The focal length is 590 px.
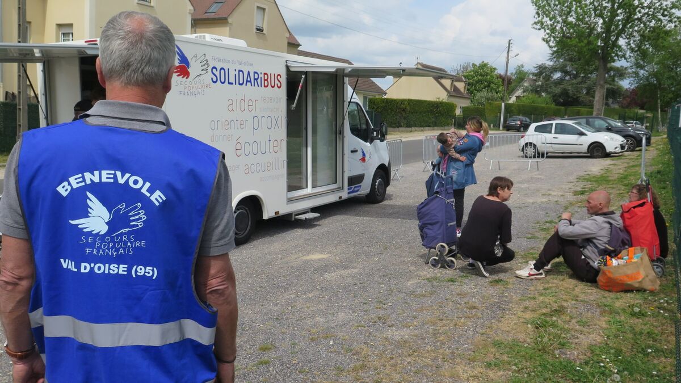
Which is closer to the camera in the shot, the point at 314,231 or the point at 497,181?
the point at 497,181

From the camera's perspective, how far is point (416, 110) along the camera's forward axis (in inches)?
1812

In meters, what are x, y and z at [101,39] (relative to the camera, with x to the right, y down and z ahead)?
(-0.69, -0.44, 1.71)

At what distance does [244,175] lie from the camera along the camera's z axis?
796 centimetres

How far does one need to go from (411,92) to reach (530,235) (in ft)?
214

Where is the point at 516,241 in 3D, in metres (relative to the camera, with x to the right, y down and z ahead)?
(2.45, 0.70, 8.22)

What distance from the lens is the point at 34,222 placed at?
5.33ft

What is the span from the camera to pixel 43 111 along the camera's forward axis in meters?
6.95

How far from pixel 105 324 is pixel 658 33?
4459 cm

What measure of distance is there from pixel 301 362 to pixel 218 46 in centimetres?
448

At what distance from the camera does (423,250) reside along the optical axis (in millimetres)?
7691

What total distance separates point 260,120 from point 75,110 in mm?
2448

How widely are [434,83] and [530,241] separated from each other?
65.9m

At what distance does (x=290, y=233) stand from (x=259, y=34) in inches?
1279

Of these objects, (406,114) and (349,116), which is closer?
(349,116)

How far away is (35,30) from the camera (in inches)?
952

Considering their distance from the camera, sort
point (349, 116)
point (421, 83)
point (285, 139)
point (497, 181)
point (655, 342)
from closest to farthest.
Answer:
point (655, 342), point (497, 181), point (285, 139), point (349, 116), point (421, 83)

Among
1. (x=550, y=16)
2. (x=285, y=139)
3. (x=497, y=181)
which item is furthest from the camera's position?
(x=550, y=16)

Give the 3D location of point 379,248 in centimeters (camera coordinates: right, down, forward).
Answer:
(52, 76, 781)

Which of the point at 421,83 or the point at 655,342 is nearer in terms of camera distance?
the point at 655,342

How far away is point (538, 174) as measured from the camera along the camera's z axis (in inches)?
647

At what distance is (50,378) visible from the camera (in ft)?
5.57

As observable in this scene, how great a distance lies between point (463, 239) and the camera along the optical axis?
21.4 ft
